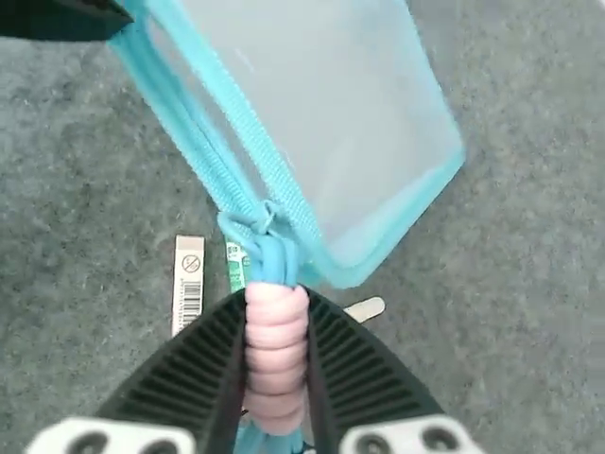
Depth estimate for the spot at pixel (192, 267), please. The z-distance from the camera to the spot at pixel (192, 267) is 244 mm.
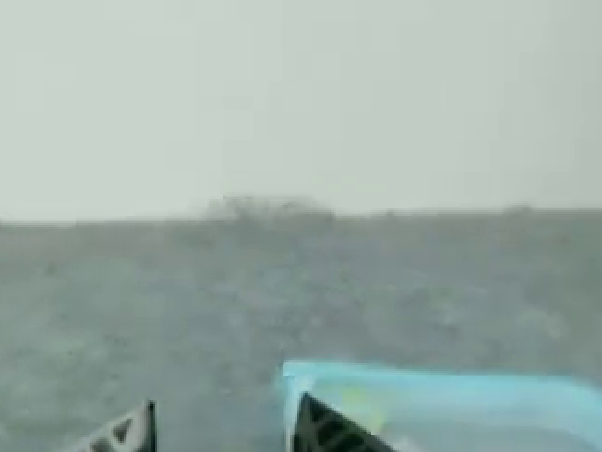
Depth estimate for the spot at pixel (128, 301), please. The z-distance from the camera to the spot at pixel (128, 301) is 397 mm.
